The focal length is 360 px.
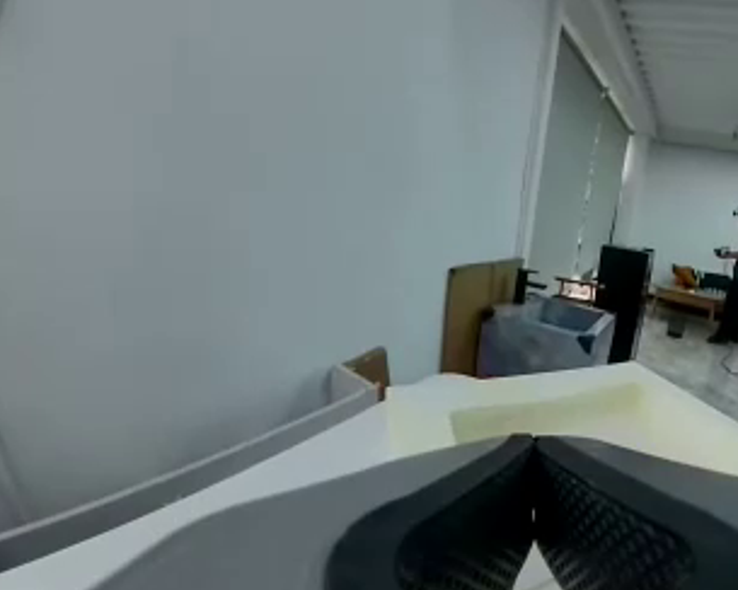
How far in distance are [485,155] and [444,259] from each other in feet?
1.564

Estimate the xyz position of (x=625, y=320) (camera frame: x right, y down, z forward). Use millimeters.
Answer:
(1975, 245, 2388)

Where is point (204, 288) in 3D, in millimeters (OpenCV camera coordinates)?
(-348, -9, 813)

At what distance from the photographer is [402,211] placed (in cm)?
115.2

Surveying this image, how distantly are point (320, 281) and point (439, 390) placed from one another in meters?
0.683

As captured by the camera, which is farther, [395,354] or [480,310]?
[480,310]

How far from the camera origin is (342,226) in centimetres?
101.2

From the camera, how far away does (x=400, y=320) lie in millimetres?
1278

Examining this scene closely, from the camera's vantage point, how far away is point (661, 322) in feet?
11.802

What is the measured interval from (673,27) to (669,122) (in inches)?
90.12

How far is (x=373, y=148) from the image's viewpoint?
1.004 metres

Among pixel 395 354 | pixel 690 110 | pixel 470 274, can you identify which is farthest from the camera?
pixel 690 110

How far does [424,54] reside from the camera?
101.2 centimetres

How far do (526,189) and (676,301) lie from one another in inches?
152.09

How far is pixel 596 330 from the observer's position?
50.88 inches

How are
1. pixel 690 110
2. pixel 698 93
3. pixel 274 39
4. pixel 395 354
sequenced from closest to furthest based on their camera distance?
pixel 274 39 < pixel 395 354 < pixel 698 93 < pixel 690 110

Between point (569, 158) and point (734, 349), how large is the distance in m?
3.013

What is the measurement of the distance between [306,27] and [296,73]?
112mm

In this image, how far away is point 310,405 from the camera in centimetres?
108.7

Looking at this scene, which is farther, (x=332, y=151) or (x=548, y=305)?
(x=548, y=305)

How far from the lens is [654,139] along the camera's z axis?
142.33 inches

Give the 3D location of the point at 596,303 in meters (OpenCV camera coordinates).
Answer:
(1.803, 0.099, 2.558)

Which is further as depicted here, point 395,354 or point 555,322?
point 555,322
